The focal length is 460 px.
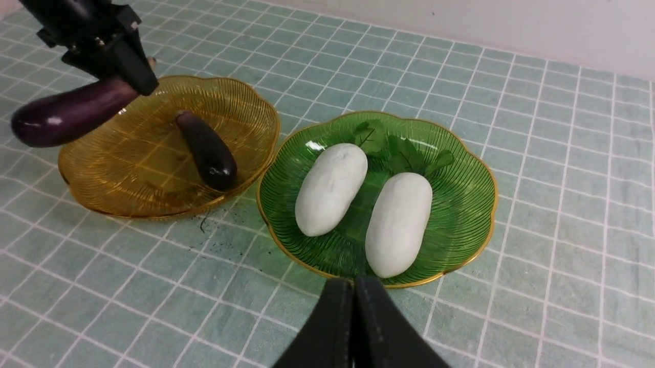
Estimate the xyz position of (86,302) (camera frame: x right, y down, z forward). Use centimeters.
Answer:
(-24.0, 10.6, 44.7)

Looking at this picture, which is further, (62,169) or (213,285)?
(62,169)

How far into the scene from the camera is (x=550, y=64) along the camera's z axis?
69.8 cm

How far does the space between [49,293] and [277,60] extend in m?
0.447

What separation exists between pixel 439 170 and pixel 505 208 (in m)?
0.083

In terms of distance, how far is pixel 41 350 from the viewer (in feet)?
1.364

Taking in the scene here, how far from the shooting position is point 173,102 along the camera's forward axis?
625 millimetres

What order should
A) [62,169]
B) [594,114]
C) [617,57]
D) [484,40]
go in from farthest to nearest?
[484,40] → [617,57] → [594,114] → [62,169]

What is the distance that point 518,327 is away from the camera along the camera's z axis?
1.376 ft

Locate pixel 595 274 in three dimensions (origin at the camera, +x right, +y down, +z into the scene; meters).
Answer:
(0.252, 0.081, 0.456)

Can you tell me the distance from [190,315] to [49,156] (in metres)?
0.314

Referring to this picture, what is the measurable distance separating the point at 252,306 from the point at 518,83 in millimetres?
490

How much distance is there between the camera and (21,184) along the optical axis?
55.2 centimetres

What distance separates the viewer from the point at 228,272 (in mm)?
463

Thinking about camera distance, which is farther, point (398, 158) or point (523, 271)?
point (398, 158)

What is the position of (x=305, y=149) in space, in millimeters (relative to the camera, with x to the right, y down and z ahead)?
(-38, -51, 544)

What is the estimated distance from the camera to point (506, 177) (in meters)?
0.547

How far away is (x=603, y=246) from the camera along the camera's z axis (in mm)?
479

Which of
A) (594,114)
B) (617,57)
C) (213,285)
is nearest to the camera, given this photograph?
(213,285)

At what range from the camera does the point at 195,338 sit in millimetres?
420

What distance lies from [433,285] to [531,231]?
0.130 m

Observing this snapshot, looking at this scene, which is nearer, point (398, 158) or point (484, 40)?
point (398, 158)

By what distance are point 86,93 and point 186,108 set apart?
7.66 inches
